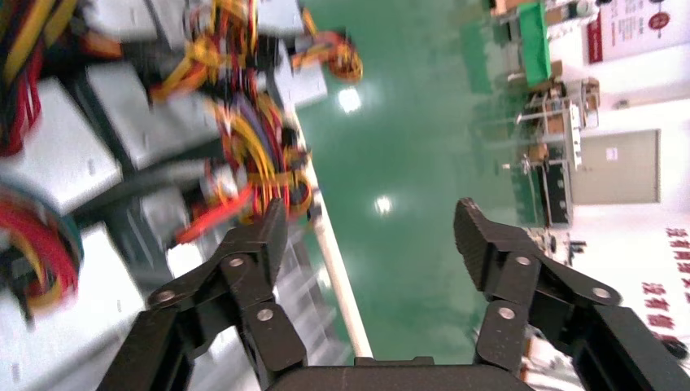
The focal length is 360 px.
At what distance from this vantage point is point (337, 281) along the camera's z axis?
0.571m

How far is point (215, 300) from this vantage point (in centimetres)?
10.1

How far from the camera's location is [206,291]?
0.339 feet

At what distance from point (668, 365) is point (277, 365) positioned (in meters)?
0.082

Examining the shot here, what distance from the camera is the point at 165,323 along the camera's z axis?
8.7cm

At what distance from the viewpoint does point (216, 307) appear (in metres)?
0.103

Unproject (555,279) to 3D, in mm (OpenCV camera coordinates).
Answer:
(61, 24, 103)

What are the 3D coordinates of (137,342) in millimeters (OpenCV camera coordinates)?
(-49, 33, 81)

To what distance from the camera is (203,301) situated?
0.099 meters

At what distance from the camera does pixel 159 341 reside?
8.2cm

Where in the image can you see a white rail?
[338,277]

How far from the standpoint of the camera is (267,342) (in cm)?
8.0

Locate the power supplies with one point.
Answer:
(48, 159)
